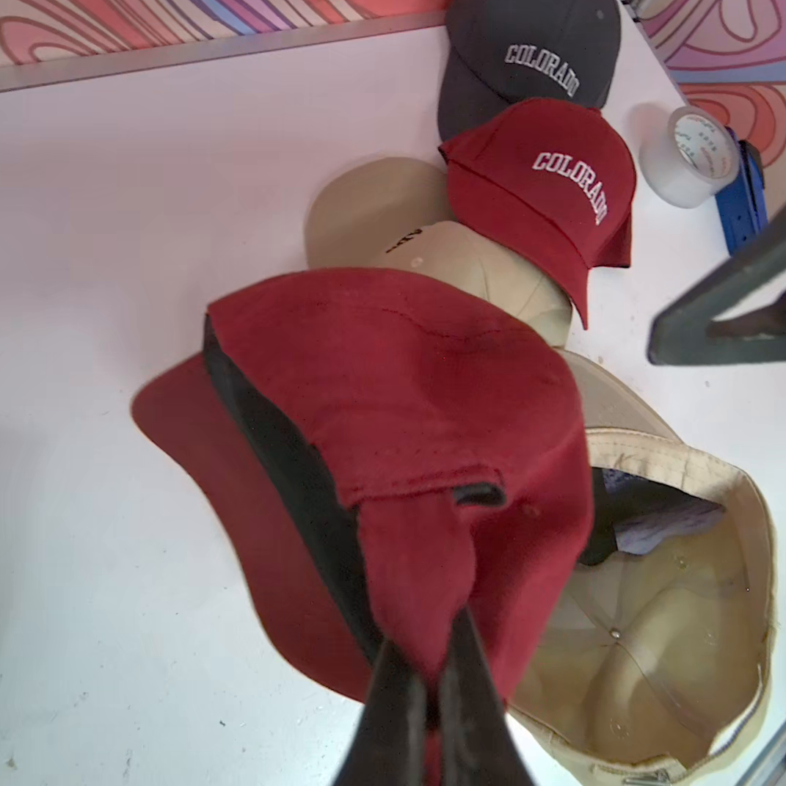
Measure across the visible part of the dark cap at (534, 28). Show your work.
Real span ≈ 16.5 cm
Edge pixels: (451, 47), (617, 10)
Span in pixels = sqrt((617 - 451)^2 + (47 - 10)^2) = 170 px
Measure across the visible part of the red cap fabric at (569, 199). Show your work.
Real span ≈ 19.2 cm
Edge pixels: (481, 126), (630, 251)
Span in pixels = sqrt((630 - 481)^2 + (251 - 126)^2) = 194 px
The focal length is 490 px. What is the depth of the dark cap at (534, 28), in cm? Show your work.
Depth = focal length * real span / span in pixels = 490 * 16.5 / 170 = 47.6 cm
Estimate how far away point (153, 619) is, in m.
0.308
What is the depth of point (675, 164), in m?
0.546
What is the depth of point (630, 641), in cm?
32.7
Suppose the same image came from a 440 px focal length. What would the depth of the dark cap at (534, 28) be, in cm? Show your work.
Depth = focal length * real span / span in pixels = 440 * 16.5 / 170 = 42.7 cm
